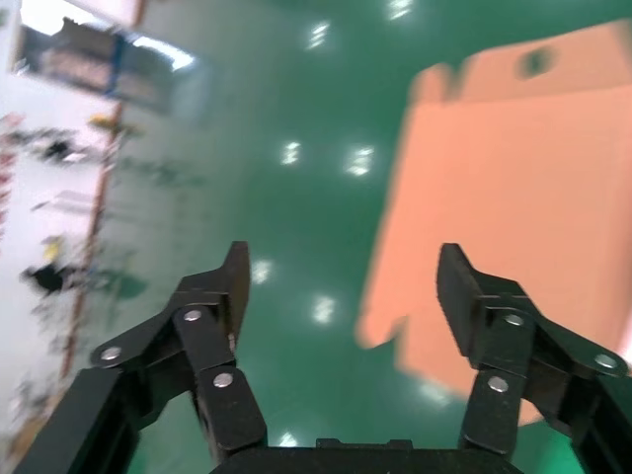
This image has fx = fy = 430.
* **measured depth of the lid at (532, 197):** 35 cm
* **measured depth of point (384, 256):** 47 cm
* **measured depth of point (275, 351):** 64 cm
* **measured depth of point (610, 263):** 30 cm
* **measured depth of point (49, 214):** 405 cm
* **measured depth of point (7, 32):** 356 cm
